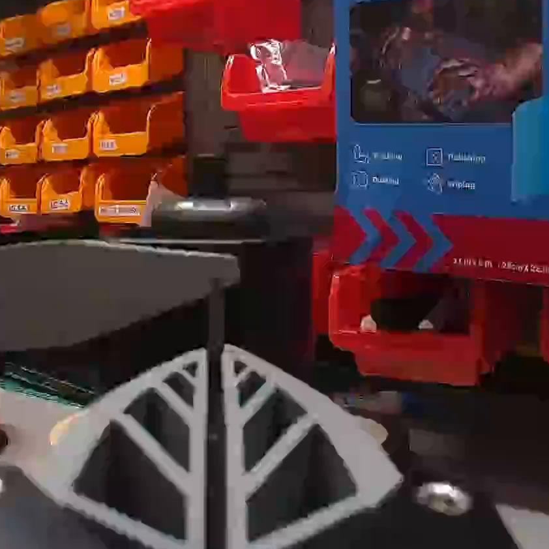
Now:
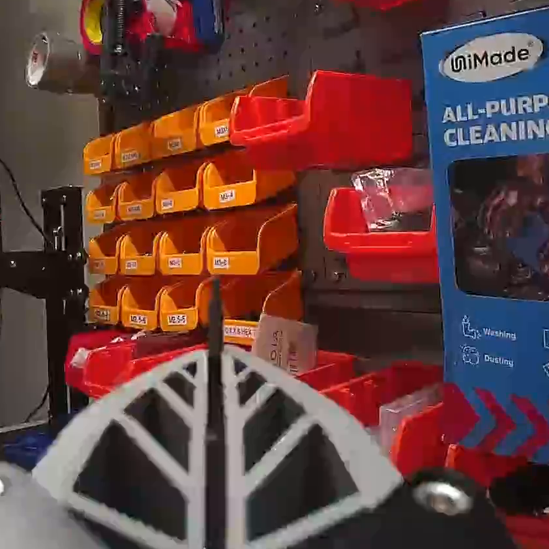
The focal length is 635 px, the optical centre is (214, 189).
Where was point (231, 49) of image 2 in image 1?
out of view
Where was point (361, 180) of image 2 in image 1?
[256, 49]
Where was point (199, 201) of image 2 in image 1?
[88, 85]
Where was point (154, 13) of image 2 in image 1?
out of view
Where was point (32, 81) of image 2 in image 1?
out of view
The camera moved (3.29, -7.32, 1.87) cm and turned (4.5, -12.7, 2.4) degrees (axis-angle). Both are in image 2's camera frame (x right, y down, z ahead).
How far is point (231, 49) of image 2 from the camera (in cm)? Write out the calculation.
Same point in image 1: out of view, so can't triangulate
Estimated depth ≈ 83.8 cm
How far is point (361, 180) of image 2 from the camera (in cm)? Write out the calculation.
Same point in image 1: (256, 49)
Lens distortion: small
Without the rotation = (256, 49) rotated by (-4.5, 12.7, -2.4) degrees = (395, 92)
Parallax in y = 92 - 180 = -88 px
Pixels from centre = 92 - 189 = -97 px
Depth = (focal length * move down - pixels from centre * move ahead) / parallax = (635 * (-7.32) - (-97) * 1.87) / (-88) = (-4648.2 - (-181.39)) / (-88) = -4466.81 / (-88) = 50.8 cm
